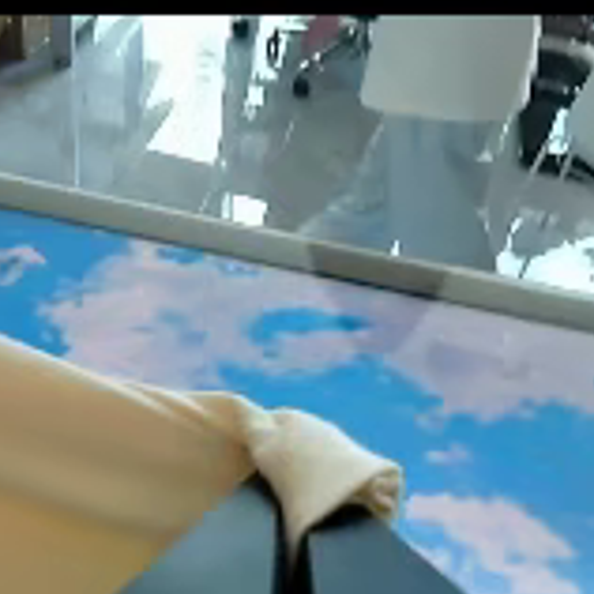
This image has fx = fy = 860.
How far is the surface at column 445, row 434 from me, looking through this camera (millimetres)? The camera is 1036 millimetres from the surface at column 445, row 434.
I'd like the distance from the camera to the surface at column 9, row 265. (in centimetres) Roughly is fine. Roughly 113 centimetres from the viewpoint.
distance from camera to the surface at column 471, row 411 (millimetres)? Roughly 1078 millimetres from the viewpoint.
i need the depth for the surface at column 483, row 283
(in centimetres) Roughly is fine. Its depth is about 128 centimetres.
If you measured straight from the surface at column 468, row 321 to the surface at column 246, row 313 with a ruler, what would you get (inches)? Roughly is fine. Estimated: 13 inches.
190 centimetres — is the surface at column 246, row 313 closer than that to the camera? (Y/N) Y
